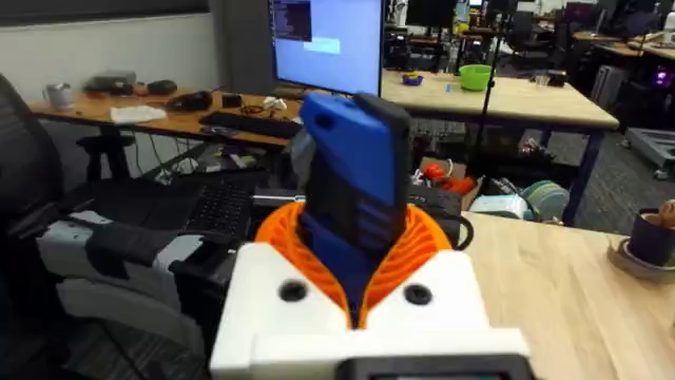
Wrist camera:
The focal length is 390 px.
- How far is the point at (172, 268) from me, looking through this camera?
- Looks like 37 cm.
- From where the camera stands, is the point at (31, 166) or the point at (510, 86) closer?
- That's the point at (31, 166).
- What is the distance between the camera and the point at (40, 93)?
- Somewhere near 188 cm.
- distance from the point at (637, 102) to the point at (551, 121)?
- Close to 293 cm.
